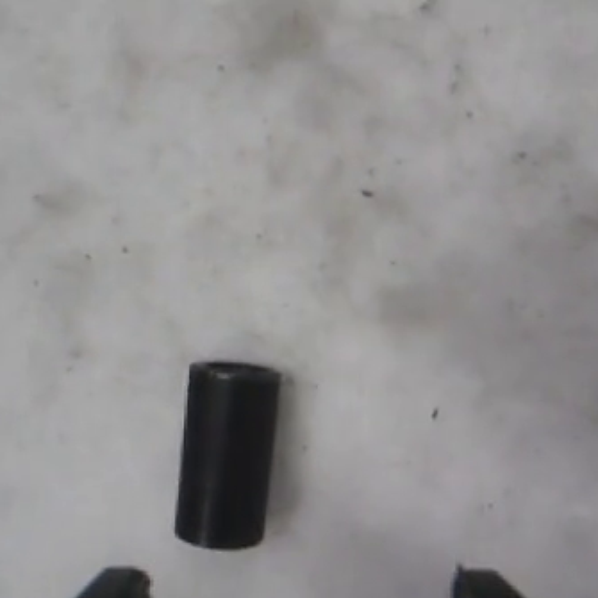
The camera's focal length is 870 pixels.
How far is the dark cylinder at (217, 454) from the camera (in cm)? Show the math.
Actual size ≈ 1.7 cm
Edge pixels: (183, 451), (272, 460)
Apparent size = sqrt((272 - 183)^2 + (460 - 451)^2) = 89 px
Depth = focal length * actual size / apparent size = 870 * 1.7 / 89 = 16.6 cm
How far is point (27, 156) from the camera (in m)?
0.18
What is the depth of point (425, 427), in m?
0.18
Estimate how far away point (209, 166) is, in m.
0.17
